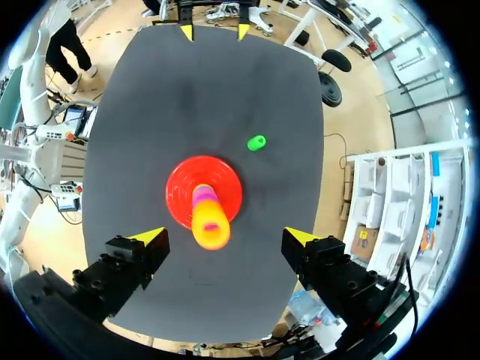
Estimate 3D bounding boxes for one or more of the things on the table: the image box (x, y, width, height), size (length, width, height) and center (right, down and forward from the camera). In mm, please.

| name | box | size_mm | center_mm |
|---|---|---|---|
| green cylinder | [247, 135, 19, 17] | [27, 27, 51] | [36, -81, 351] |

